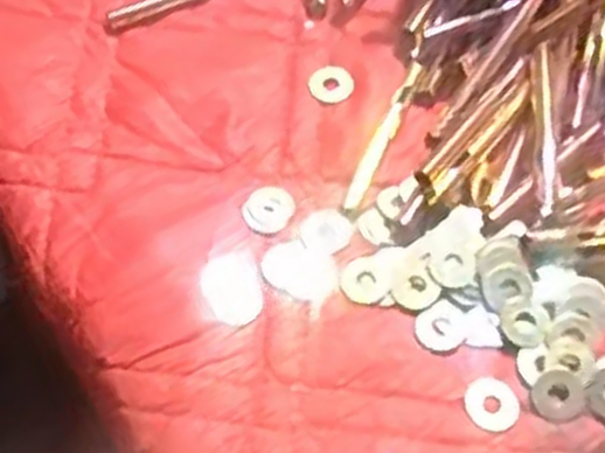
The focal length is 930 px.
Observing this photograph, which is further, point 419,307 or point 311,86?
point 311,86

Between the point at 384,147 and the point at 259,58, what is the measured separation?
84 millimetres

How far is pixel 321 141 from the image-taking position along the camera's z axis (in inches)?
18.08

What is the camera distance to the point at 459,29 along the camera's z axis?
476 mm

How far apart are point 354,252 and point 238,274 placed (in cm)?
5.4

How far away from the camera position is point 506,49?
18.08 inches

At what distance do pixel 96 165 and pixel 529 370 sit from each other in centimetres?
22.3

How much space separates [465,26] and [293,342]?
18.6 centimetres

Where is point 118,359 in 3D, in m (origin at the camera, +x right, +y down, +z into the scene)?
(-0.081, 0.058, 0.405)

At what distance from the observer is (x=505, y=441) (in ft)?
1.268

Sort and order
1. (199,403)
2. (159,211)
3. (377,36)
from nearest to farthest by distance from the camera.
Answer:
(199,403) → (159,211) → (377,36)

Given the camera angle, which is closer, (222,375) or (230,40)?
(222,375)

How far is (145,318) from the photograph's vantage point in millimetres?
409

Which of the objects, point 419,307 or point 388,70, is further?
point 388,70

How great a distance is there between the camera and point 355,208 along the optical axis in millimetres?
438

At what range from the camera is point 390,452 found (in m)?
0.384

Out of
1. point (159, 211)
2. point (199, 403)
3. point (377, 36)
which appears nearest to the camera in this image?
point (199, 403)

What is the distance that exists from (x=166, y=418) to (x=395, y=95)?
19.5 cm

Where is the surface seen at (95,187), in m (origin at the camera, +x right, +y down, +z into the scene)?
(-0.100, -0.019, 0.444)

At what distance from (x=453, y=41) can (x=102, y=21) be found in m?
0.185

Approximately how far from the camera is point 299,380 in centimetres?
40.1

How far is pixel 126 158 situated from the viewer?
45.3 cm

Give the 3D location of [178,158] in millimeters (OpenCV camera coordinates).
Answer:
(-61, -33, 455)
